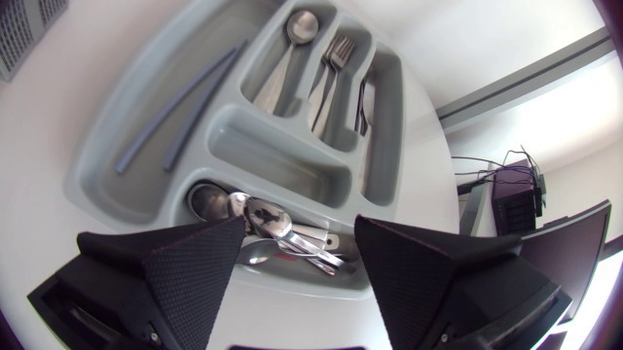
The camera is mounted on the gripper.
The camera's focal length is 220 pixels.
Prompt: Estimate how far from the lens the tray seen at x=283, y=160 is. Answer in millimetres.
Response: 199

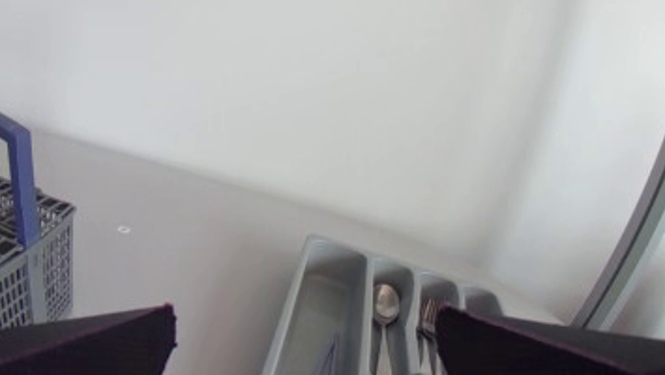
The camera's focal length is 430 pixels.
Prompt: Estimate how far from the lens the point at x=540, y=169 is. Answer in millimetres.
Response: 793

